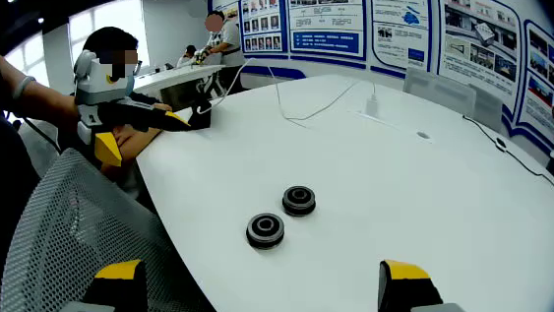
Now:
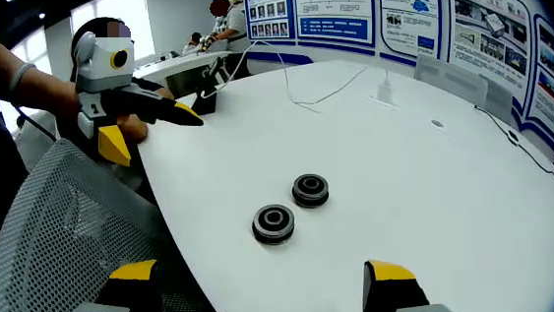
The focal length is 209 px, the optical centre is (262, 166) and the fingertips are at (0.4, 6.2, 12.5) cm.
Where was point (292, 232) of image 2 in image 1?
[283, 237]
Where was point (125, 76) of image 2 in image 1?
[120, 90]
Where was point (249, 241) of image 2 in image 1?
[243, 246]
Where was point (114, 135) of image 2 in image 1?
[108, 140]
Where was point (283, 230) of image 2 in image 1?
[274, 236]
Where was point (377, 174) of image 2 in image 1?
[362, 185]
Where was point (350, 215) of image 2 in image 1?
[339, 221]
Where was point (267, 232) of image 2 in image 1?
[259, 238]
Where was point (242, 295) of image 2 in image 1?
[238, 294]
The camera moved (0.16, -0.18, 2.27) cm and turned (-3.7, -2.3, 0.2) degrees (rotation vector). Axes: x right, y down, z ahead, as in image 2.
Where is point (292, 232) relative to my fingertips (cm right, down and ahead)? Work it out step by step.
Same point in image 1: (283, 237)
Lens distortion: too large to triangulate
Depth by eye ≈ 20.4 cm
Right of the camera ≈ 3.1 cm
Down from the camera ≈ 6.7 cm
Offset = (right, down, depth) − fingertips = (3.1, 6.7, 20.4) − (0.4, 6.2, 12.5) = (2.7, 0.5, 7.9) cm
Between the fingers? no
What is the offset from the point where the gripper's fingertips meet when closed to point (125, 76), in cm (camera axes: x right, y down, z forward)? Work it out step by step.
Same point in image 1: (120, 90)
Lens distortion: too large to triangulate
Depth by eye ≈ 20.9 cm
Right of the camera ≈ -17.8 cm
Down from the camera ≈ -11.7 cm
Offset = (right, down, depth) − fingertips = (-17.8, -11.7, 20.9) − (0.4, 6.2, 12.5) = (-18.2, -17.9, 8.4) cm
Between the fingers? no
